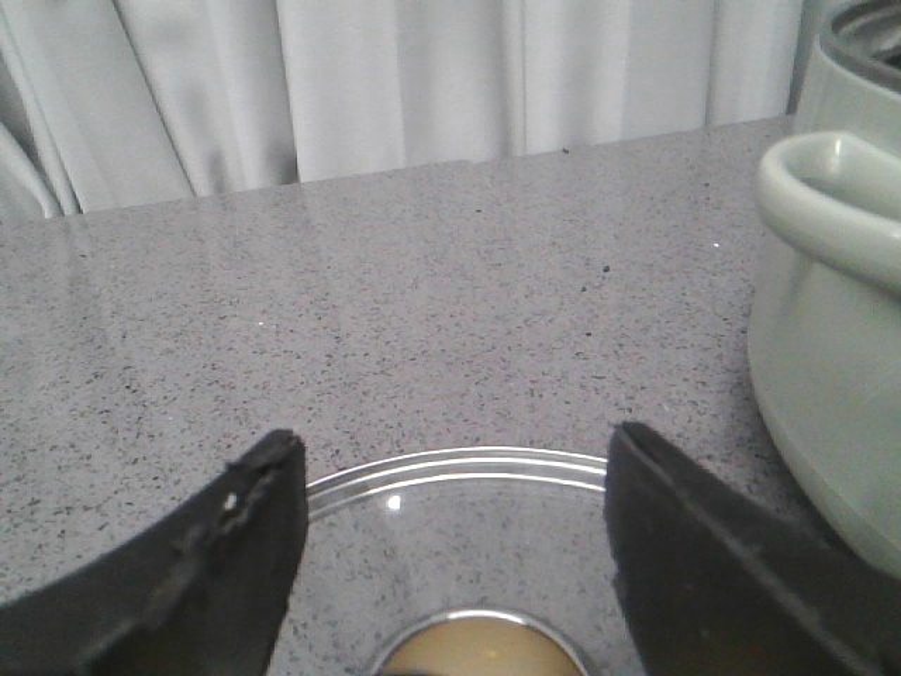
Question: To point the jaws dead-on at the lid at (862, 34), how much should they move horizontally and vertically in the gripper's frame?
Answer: 12.6 cm to the right / 7.6 cm up

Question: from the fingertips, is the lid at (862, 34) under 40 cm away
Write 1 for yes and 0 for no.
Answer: 1

